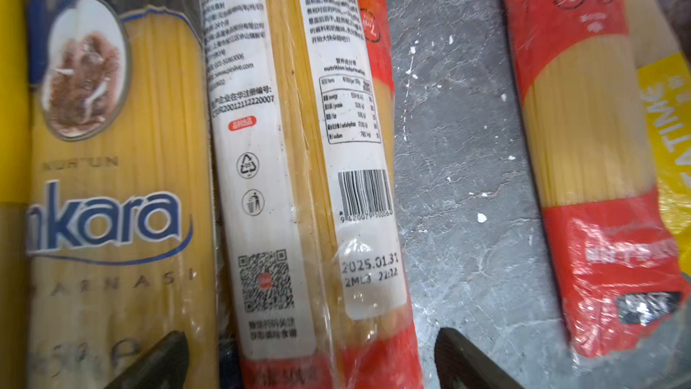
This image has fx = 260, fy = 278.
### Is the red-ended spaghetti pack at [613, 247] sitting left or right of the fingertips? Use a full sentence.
Aligning the TCP with the red-ended spaghetti pack at [613, 247] requires a shift to the right.

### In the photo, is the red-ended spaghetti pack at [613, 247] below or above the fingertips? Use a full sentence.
In the photo, the red-ended spaghetti pack at [613, 247] is above the fingertips.

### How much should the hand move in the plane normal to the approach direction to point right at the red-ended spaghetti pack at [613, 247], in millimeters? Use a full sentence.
The in-plane displacement from the gripper axis to the red-ended spaghetti pack at [613, 247] amounts to 211 millimeters right and 24 millimeters down.

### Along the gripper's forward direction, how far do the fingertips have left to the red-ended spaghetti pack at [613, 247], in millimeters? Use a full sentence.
The approach-axis offset between the TCP and the red-ended spaghetti pack at [613, 247] is 86 millimeters.

